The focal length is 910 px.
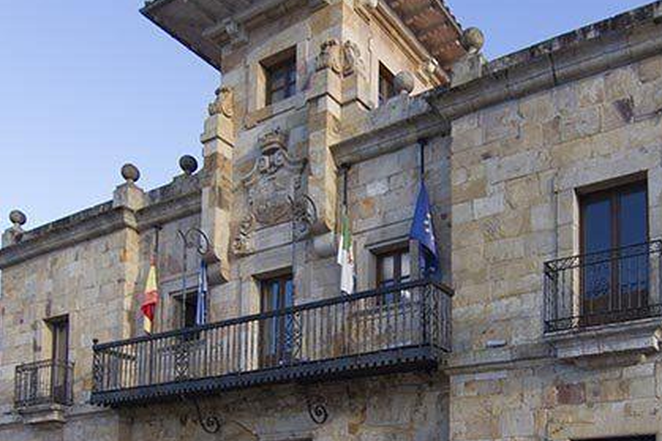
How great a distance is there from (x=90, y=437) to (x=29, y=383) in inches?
91.0

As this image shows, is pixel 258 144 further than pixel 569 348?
Yes

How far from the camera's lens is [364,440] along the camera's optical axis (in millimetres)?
12602

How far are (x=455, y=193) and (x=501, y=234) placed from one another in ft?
3.19

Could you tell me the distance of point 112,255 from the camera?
17.4 m

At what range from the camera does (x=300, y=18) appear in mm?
15540

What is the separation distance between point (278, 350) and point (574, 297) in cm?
496

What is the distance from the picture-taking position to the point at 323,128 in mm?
14154

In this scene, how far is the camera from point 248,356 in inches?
558

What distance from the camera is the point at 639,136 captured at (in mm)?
10586

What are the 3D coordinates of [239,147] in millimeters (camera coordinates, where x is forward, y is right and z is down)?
(15839, -1576, -1245)

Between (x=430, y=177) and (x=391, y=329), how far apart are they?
2.31 meters

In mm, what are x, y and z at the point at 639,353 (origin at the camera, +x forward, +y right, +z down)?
(9843, 3400, 1462)

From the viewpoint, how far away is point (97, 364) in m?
16.1

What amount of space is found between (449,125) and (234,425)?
5864mm

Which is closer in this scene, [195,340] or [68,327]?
[195,340]

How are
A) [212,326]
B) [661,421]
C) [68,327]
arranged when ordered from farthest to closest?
[68,327]
[212,326]
[661,421]

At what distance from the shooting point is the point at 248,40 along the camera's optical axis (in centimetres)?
1629

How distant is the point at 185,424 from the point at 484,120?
7262 millimetres

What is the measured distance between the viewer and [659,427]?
9.65 m

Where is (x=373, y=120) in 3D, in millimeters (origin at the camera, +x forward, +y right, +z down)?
(13946, 655, -1511)

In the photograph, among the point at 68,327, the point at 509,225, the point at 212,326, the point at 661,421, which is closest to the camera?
the point at 661,421

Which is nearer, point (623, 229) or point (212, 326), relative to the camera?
point (623, 229)
